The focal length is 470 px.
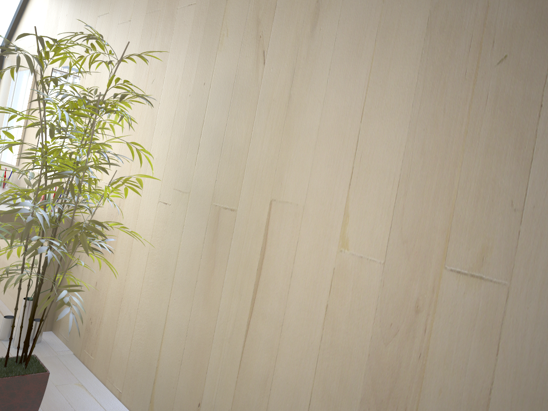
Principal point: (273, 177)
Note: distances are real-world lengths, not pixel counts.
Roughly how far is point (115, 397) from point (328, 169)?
172 cm

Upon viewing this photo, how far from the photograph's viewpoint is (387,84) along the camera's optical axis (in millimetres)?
1546

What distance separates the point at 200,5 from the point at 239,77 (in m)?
0.58

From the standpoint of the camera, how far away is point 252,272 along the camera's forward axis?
1.87 m

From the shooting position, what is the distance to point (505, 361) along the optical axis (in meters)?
1.18

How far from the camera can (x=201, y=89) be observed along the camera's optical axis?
231 cm

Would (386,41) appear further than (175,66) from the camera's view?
No

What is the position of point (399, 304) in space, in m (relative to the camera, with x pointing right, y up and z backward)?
(0.37, -0.38, -1.40)

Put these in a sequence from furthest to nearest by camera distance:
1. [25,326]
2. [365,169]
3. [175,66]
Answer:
[25,326]
[175,66]
[365,169]

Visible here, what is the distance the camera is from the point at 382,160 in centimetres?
152

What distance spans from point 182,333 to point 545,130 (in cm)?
166

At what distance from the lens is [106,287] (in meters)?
2.70

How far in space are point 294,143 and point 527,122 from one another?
820 mm

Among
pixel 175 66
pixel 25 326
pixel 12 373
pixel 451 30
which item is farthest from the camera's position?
pixel 25 326

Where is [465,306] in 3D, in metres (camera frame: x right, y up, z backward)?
(0.51, -0.35, -1.27)

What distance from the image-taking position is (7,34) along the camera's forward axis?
16.1 feet

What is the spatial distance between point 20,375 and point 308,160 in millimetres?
1471

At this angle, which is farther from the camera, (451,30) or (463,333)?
(451,30)

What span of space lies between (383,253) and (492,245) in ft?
1.08

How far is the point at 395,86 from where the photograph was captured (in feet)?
5.00

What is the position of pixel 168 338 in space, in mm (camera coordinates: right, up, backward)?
(-492, -751, -2203)

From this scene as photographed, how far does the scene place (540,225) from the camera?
1.17 m

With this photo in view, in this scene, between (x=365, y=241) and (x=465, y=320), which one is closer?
(x=465, y=320)
